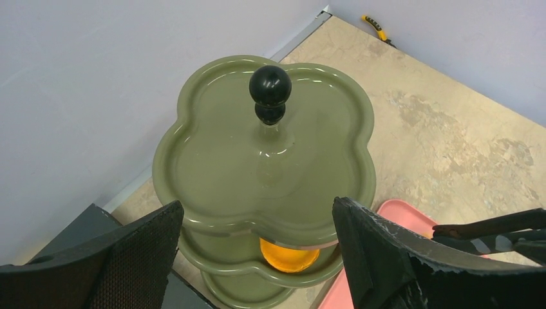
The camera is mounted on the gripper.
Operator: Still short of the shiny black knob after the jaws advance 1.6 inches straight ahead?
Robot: Yes.
